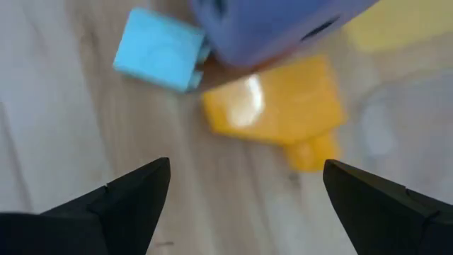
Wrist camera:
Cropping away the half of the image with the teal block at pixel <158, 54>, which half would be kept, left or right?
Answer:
right
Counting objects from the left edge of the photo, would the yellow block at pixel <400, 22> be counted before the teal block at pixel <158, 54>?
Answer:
no
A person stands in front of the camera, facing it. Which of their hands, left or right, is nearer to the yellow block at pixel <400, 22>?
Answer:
left
